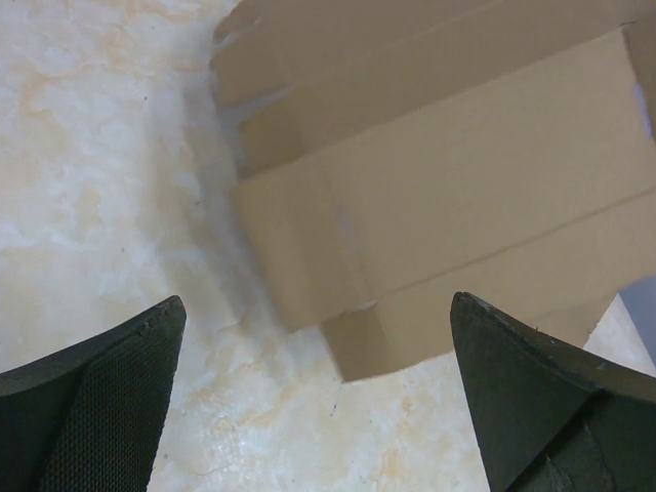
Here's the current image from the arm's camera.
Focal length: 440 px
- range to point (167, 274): 0.28 metres
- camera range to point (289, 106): 0.25 metres
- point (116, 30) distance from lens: 0.33 metres
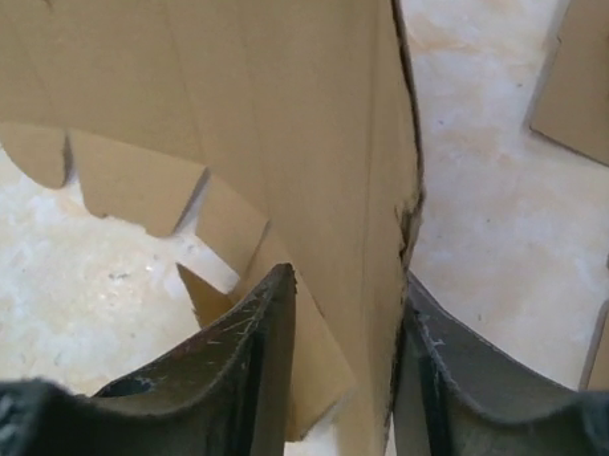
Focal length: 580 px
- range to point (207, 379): 0.08 metres
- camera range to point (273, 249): 0.31 metres
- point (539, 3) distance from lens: 0.35 metres
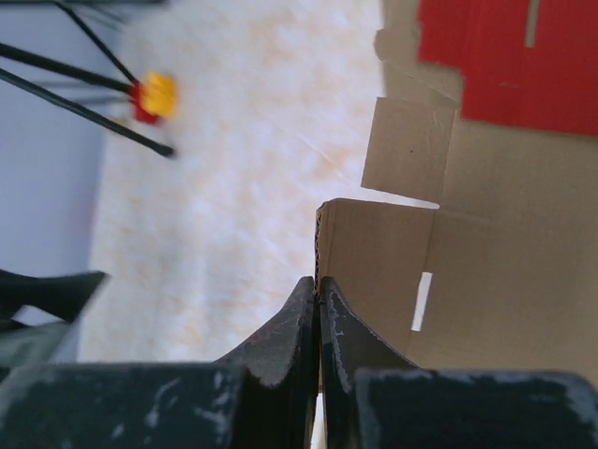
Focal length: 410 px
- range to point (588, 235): 0.24 metres
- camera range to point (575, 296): 0.24 metres
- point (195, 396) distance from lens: 0.03 metres
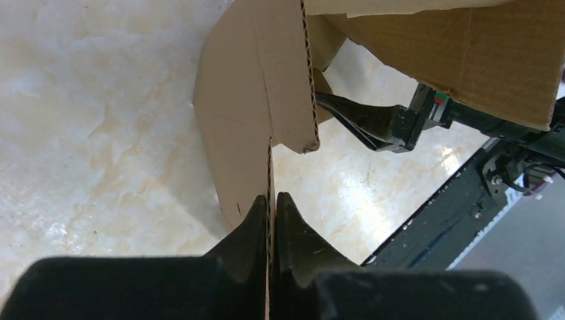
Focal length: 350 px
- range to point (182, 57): 0.27 metres
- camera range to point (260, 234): 0.10 metres
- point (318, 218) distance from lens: 0.37 metres
